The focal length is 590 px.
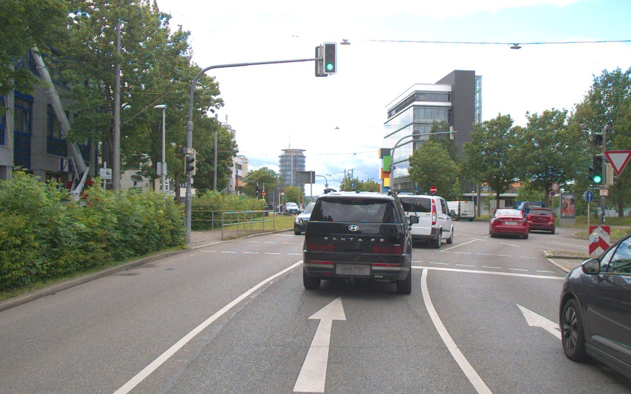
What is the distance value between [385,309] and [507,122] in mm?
51206

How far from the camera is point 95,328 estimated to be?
745 cm

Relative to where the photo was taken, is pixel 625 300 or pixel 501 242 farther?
pixel 501 242

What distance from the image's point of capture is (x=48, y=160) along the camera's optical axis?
34419 mm

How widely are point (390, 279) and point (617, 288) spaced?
4357 mm

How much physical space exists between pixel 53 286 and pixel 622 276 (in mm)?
9171

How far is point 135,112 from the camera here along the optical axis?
3435 cm

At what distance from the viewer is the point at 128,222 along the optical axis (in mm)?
14367

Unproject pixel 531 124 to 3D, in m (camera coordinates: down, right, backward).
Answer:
(-5.94, 18.73, -50.24)

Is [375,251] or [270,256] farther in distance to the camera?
[270,256]

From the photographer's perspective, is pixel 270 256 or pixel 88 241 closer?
pixel 88 241

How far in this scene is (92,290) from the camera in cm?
1086

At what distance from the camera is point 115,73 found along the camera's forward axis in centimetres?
3642

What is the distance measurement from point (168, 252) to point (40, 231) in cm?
624

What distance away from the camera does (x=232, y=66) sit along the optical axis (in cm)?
1996

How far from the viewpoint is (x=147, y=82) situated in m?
33.7

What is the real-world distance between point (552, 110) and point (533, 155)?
5673 millimetres

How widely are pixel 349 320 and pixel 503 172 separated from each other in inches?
1996

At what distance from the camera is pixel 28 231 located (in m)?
9.87

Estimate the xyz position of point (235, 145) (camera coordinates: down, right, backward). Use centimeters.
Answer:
(-645, -1048, -7710)

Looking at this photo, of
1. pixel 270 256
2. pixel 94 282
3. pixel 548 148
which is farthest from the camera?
pixel 548 148

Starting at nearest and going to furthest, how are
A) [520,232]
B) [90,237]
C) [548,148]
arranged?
[90,237], [520,232], [548,148]

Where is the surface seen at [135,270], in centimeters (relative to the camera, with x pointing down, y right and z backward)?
(159, -411, -1351)
